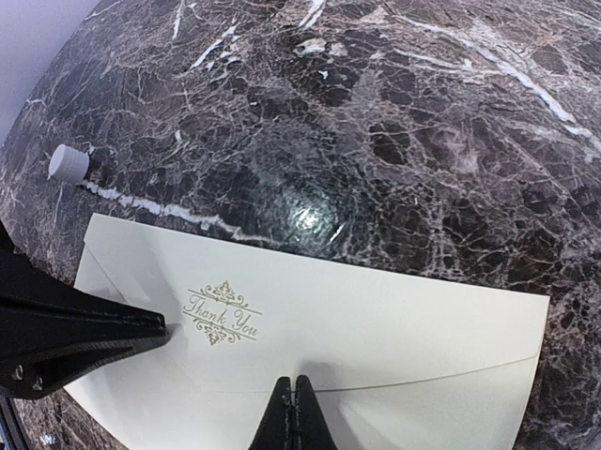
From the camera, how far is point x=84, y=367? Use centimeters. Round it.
About 10 cm.
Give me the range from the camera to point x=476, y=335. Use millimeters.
About 81 mm.
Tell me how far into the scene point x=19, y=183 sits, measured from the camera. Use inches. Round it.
About 10 in.
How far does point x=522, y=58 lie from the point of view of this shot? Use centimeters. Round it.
About 10 cm.
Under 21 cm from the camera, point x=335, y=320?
Yes.
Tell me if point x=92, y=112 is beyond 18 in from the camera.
No.
